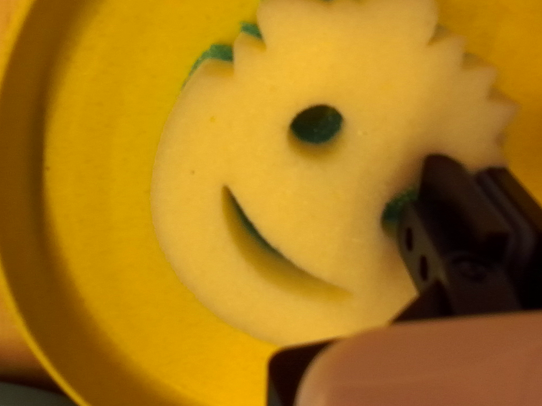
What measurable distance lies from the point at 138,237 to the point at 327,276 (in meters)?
0.071

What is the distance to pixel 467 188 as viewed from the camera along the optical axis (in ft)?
0.442

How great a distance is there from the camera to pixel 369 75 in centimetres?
14.5

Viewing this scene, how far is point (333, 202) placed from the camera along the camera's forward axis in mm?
155

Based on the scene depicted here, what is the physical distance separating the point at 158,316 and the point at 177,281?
1.8 centimetres

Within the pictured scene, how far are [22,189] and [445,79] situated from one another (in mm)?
126

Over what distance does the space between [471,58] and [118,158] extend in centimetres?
10.8

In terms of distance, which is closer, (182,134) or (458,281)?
(458,281)

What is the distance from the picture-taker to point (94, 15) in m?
0.160

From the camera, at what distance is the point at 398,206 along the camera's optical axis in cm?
15.9

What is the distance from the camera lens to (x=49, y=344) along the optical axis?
188 millimetres

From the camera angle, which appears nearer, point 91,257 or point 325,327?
point 325,327

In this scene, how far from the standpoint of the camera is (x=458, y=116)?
150 millimetres

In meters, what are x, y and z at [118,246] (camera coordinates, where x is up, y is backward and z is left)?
(-0.015, -0.196, 0.054)

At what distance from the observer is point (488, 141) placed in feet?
0.505

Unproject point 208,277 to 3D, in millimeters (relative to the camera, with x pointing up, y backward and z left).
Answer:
(-22, -163, 18)

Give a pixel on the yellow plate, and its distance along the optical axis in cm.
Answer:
(95,253), 19.6 cm

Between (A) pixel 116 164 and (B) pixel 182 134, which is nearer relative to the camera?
(B) pixel 182 134
